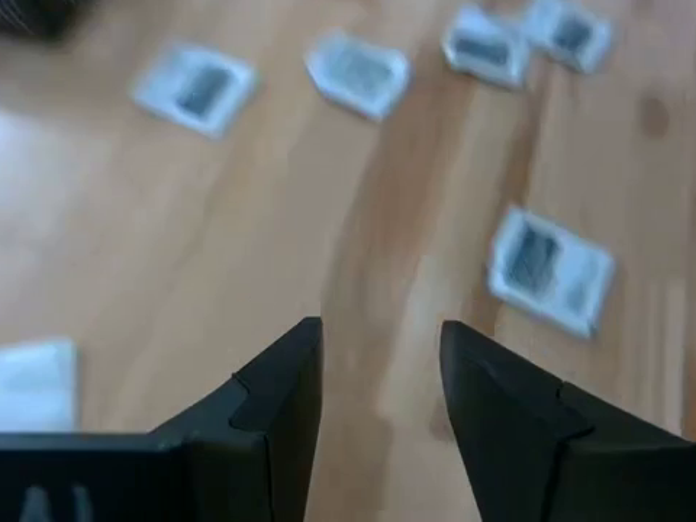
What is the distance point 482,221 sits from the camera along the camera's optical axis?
256 mm

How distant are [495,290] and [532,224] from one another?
47mm

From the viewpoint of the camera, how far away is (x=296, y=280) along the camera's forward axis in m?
0.235

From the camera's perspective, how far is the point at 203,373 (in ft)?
0.699

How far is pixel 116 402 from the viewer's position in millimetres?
205

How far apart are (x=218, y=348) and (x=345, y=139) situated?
13.7 centimetres

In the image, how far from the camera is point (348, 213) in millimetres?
252

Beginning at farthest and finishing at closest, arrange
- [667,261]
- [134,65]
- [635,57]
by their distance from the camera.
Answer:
[635,57], [134,65], [667,261]

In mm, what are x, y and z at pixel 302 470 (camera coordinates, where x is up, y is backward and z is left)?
(-36, -80, 8)

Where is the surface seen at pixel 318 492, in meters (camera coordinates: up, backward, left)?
(-0.097, -0.196, 0.012)

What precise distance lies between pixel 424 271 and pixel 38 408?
0.615 feet

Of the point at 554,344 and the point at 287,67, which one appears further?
the point at 287,67

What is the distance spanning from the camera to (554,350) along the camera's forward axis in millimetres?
228

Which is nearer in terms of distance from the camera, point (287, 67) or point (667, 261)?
point (667, 261)

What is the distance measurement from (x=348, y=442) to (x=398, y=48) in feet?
0.791

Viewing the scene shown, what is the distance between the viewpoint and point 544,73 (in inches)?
11.96

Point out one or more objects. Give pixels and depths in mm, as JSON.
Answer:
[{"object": "square packet", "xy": [548, 270], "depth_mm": 245}]

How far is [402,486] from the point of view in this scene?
0.651ft
